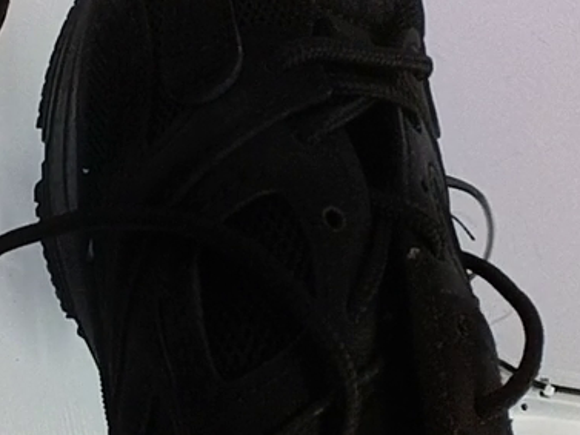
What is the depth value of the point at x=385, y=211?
98 mm
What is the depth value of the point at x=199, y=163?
91 mm
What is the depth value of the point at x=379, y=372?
90 mm
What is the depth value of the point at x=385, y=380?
91 mm
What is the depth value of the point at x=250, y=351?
82 mm
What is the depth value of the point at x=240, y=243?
86 mm
